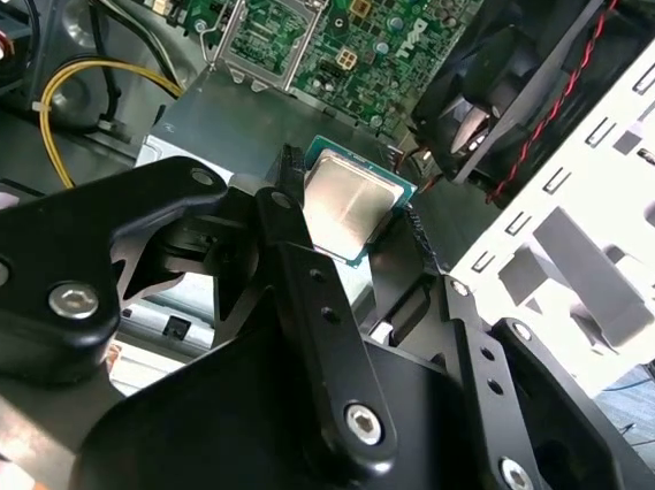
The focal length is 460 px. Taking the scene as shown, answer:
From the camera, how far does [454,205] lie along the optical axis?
241 mm

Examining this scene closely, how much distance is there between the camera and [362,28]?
0.288 m

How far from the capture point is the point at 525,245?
1.316 feet

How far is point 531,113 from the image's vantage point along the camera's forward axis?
17.5cm

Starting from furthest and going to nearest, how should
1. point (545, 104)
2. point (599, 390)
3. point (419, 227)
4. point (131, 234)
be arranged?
point (599, 390), point (545, 104), point (419, 227), point (131, 234)

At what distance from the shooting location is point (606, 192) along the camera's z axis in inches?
14.66

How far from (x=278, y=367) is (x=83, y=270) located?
0.034 meters

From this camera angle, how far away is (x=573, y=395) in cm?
10.0

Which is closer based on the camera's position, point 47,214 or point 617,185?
point 47,214

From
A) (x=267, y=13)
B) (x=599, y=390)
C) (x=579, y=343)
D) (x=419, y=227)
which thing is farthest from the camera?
(x=599, y=390)

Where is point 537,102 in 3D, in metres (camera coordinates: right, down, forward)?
(0.080, -0.054, 0.173)

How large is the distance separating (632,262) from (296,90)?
12.77 inches

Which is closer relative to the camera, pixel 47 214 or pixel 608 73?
pixel 47 214

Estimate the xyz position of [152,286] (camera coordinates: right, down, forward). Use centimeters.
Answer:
(-3.8, 0.9, 9.8)

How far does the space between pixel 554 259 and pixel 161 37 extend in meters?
0.326

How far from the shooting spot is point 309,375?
0.223 feet

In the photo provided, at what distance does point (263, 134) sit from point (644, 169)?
0.307m

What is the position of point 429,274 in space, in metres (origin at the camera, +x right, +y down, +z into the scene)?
(0.028, 0.008, 0.125)

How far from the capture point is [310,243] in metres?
0.101

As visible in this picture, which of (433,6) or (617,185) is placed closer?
(433,6)

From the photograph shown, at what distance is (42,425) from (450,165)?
0.180 meters

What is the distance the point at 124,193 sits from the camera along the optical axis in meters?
0.088

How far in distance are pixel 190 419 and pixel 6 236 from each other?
0.131 feet
